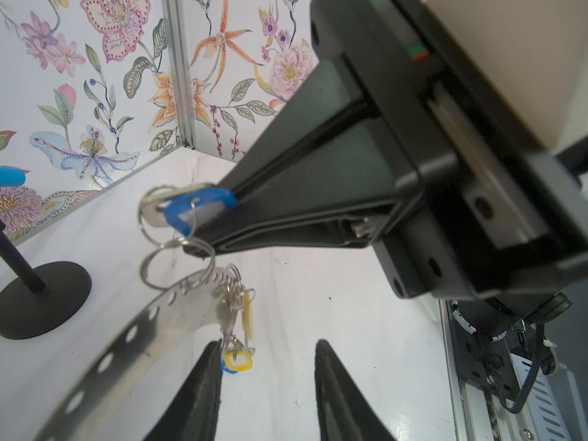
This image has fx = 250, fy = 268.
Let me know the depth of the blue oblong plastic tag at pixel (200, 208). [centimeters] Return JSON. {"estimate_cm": 7.5}
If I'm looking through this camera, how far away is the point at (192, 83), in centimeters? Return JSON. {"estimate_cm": 69.1}
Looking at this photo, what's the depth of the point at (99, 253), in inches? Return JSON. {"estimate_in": 16.0}
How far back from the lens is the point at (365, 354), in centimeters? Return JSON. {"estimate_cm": 36.1}
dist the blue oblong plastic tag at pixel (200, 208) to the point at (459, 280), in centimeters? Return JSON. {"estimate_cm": 8.0}
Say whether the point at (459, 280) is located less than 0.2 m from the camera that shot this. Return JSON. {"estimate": true}
